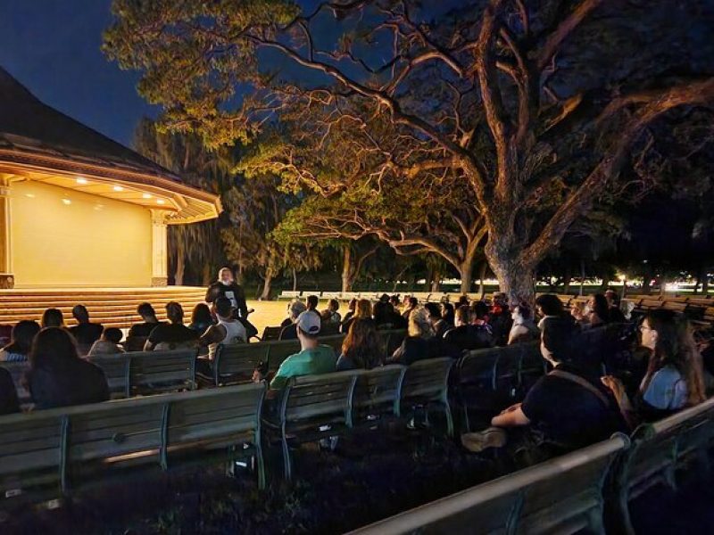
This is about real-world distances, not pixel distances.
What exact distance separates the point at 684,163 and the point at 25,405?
17671mm

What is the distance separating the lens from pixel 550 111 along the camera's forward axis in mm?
14508

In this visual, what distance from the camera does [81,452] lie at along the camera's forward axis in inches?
133

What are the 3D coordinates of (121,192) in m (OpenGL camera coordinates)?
(-7.73, 2.48, -19.06)

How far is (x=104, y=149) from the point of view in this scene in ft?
57.6

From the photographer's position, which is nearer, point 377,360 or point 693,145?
point 377,360

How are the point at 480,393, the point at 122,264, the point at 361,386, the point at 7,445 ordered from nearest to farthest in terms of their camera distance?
the point at 7,445, the point at 361,386, the point at 480,393, the point at 122,264

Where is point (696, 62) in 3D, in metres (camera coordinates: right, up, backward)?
(7.80, 4.70, -13.32)

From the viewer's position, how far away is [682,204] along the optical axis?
29859mm

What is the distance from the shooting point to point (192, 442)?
12.5ft

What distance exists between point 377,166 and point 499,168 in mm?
4956

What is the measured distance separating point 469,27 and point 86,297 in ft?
38.6

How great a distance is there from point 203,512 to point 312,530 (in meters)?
0.72

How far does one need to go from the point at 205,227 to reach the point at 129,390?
96.7ft

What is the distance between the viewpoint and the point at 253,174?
61.8ft

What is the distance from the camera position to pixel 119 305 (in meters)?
15.3

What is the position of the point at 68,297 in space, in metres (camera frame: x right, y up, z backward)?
(-7.16, -0.74, -14.39)

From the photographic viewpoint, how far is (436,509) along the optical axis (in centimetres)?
202

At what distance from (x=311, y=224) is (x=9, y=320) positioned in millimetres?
14281

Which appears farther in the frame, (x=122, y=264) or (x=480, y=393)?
(x=122, y=264)

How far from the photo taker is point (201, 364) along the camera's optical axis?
6707mm

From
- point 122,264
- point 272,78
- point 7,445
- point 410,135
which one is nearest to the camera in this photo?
point 7,445

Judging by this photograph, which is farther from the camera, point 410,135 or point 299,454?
point 410,135
